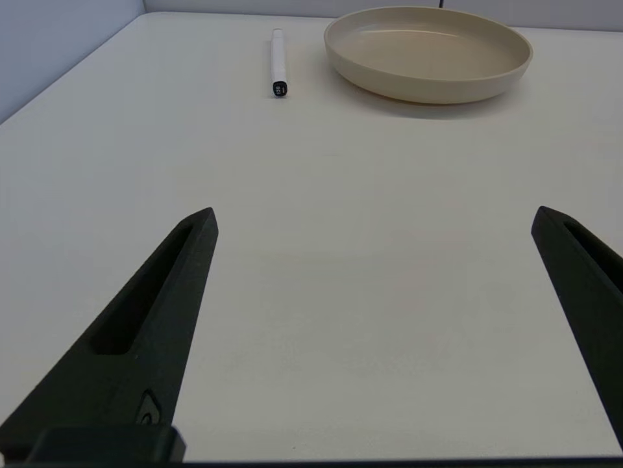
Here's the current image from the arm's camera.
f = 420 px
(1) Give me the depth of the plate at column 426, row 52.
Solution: about 46.5 centimetres
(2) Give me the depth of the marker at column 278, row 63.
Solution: about 42.7 centimetres
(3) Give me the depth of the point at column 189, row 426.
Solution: about 17.6 centimetres
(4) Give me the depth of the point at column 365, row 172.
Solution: about 30.9 centimetres
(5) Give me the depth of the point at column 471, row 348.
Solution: about 19.6 centimetres
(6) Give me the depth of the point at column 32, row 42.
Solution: about 40.8 centimetres
